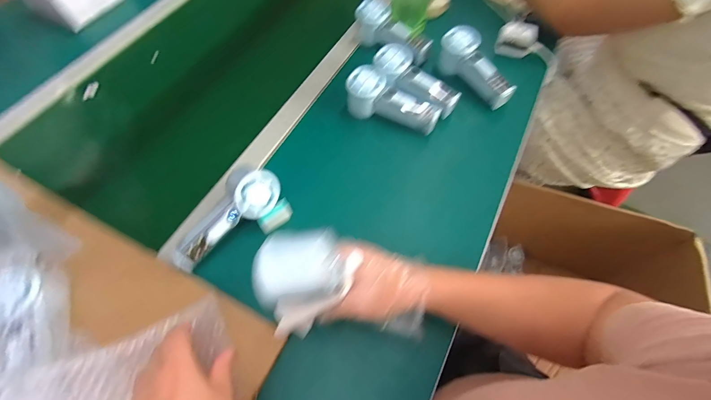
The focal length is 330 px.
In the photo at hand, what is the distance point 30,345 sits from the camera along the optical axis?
349mm

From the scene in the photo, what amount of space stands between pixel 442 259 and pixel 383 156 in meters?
0.223

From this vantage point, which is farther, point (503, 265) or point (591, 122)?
point (503, 265)

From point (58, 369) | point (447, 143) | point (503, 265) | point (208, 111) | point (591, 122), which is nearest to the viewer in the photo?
point (58, 369)

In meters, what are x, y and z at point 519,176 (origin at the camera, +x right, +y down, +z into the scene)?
(0.441, -0.063, 0.883)

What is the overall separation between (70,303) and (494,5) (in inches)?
34.76

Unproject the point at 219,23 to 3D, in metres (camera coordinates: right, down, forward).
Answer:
(-0.539, -0.697, 1.302)

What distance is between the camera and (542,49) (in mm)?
598

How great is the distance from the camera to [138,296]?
0.448m

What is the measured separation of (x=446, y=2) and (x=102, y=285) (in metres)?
0.785

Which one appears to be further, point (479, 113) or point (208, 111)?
point (208, 111)

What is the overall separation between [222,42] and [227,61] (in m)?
0.071

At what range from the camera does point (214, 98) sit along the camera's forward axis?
1.414 meters

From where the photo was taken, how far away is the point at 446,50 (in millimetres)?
561

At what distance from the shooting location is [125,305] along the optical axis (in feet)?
1.423

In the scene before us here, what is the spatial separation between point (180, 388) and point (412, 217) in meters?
0.446

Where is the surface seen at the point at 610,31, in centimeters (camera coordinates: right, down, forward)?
(44.6, -29.5, 57.4)

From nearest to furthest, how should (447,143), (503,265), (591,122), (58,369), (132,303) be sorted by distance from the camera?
(58,369) < (132,303) < (447,143) < (591,122) < (503,265)

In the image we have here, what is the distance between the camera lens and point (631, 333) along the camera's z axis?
289 mm

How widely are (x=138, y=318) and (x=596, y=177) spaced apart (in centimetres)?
95.1

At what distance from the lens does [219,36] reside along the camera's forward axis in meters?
1.300

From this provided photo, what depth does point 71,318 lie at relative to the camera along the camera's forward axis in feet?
1.289

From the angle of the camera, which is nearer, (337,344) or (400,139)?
(337,344)
